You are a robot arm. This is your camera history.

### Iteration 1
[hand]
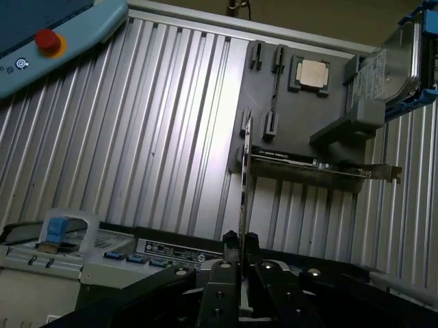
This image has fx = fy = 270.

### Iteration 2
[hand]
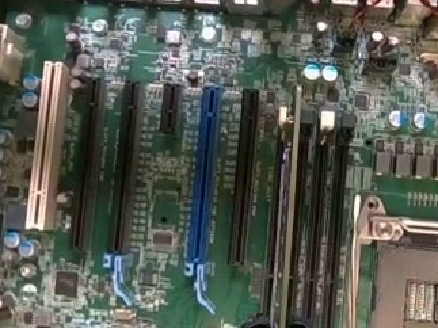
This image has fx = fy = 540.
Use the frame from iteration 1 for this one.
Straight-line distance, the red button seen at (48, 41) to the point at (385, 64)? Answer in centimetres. 44.0
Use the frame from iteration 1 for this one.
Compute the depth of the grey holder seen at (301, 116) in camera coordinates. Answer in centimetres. 41.6
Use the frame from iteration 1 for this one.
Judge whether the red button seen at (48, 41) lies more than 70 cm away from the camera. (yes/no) no
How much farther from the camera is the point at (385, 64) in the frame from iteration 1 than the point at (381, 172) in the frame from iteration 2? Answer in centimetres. 6.1
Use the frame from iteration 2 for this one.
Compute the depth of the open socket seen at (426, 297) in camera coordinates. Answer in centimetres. 26.4
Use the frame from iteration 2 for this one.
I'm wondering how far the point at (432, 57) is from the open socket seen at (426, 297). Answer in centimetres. 12.4
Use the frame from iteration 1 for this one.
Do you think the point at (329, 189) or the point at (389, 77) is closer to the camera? point at (389, 77)
